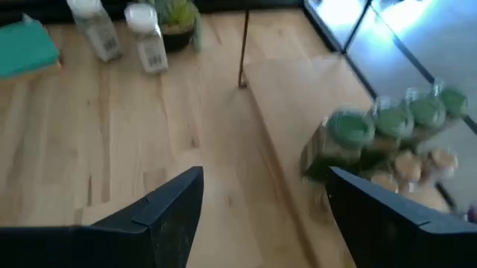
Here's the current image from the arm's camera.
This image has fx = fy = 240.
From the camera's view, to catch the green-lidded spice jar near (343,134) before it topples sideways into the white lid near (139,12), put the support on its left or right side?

left

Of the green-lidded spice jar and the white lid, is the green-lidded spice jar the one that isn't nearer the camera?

no

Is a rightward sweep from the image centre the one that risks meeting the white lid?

no

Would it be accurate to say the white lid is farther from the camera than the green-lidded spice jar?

yes

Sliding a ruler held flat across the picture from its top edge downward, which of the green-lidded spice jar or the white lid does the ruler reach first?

the white lid

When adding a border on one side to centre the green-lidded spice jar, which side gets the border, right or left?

right

